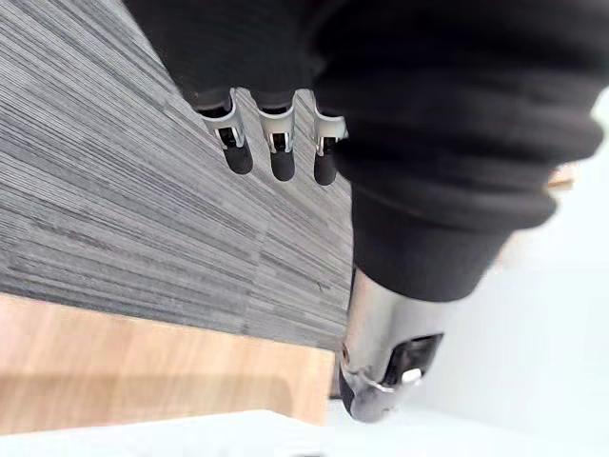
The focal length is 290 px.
What is the distance between the camera and point (246, 78)?
Options: 13.6 cm | 6.2 cm
6.2 cm

Find the distance between point (383, 248) and the camera.
Options: 18.5 cm | 9.1 cm
9.1 cm

Point (495, 102) is how far from the camera?
Options: 5.7 cm | 3.0 cm | 1.5 cm
5.7 cm

